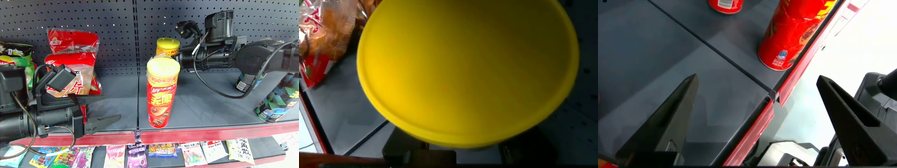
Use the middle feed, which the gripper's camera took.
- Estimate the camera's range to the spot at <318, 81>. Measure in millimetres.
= 313
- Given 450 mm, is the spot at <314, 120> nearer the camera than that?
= Yes
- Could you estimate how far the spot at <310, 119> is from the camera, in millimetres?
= 277
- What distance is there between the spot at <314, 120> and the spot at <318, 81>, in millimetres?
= 83
